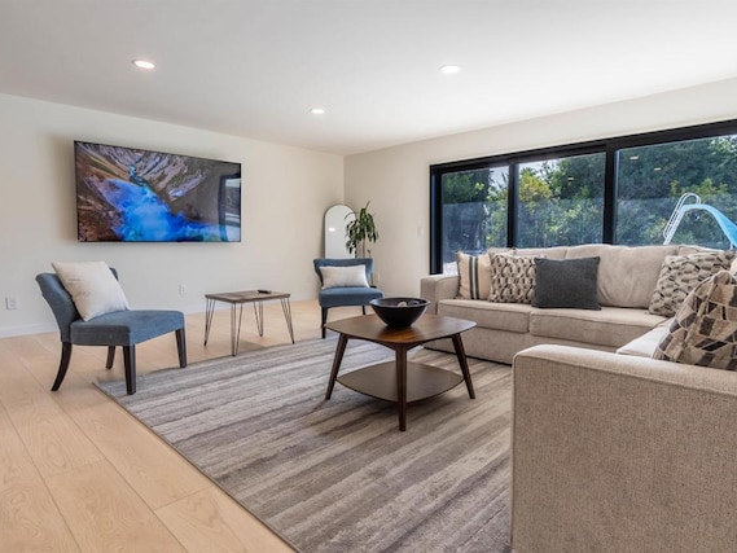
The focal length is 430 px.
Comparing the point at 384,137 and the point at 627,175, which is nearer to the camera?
the point at 627,175

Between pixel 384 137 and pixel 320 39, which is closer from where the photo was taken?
pixel 320 39

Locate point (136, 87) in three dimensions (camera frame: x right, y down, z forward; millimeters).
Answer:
(-2007, -1642, 3819)

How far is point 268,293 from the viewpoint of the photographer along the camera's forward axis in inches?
154

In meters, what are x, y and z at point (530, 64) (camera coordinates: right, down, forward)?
(1.22, -1.60, 3.20)

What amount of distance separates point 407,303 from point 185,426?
1.35 m

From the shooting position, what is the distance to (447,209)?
5659 mm

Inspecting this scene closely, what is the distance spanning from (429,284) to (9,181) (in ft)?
13.1

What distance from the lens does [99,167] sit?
176 inches

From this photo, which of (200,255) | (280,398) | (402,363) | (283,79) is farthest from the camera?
(200,255)

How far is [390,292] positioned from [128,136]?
3716 mm

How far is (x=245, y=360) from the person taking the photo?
11.0 feet

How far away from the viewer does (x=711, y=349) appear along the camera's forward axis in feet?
3.29

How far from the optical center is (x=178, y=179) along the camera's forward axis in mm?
5034

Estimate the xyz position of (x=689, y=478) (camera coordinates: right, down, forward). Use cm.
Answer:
(70, 44, 91)

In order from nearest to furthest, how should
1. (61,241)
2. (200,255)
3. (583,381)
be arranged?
1. (583,381)
2. (61,241)
3. (200,255)

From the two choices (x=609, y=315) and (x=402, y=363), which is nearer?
(x=402, y=363)

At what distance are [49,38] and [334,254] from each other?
166 inches

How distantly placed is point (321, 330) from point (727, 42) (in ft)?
12.4

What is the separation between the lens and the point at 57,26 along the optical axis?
2755 millimetres

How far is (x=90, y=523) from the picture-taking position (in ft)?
4.78

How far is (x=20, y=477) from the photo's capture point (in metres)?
1.74

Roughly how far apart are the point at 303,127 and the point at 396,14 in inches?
109
